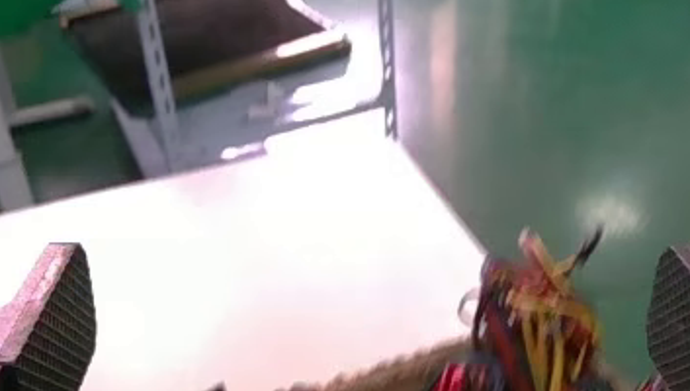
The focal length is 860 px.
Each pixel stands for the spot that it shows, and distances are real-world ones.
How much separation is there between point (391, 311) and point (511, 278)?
440 mm

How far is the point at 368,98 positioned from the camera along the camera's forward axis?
6.078 feet

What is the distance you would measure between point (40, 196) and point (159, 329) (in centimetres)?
157.8

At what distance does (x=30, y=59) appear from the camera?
303.3cm

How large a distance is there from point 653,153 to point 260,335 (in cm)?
193.5

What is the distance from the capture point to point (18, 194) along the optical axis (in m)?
1.54

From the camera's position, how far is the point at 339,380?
41.5 cm

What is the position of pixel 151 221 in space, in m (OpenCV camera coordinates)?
(-0.230, 0.032, 1.001)

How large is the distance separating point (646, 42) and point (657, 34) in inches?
3.63

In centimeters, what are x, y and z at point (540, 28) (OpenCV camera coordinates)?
(72.1, -61.9, 320.9)

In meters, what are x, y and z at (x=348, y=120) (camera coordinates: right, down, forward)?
(0.006, -0.161, 1.843)

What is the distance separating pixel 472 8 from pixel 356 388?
10.283 ft

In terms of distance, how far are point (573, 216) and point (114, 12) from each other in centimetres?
130.5

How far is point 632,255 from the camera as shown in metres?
2.11

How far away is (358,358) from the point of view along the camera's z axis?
804mm

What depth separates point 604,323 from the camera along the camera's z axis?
75.53 inches

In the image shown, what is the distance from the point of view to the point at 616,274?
6.728ft

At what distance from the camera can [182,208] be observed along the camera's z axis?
1.02 m
